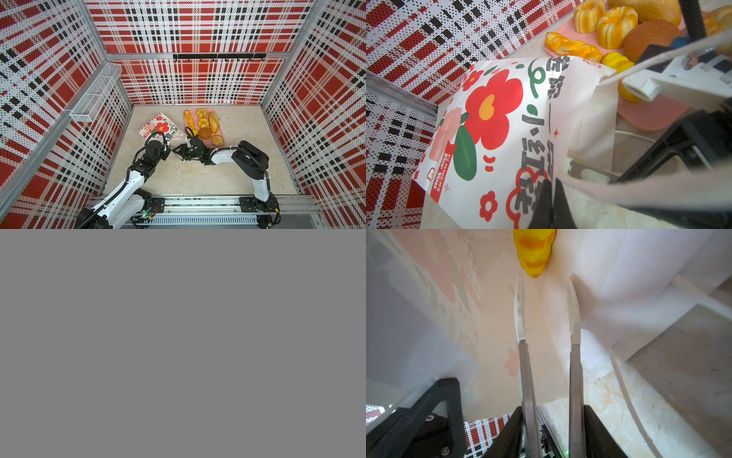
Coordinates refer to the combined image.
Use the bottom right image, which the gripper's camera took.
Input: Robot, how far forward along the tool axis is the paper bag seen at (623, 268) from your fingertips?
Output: 4 centimeters.
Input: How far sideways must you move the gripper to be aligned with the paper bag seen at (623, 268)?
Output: 5 centimeters to the right.
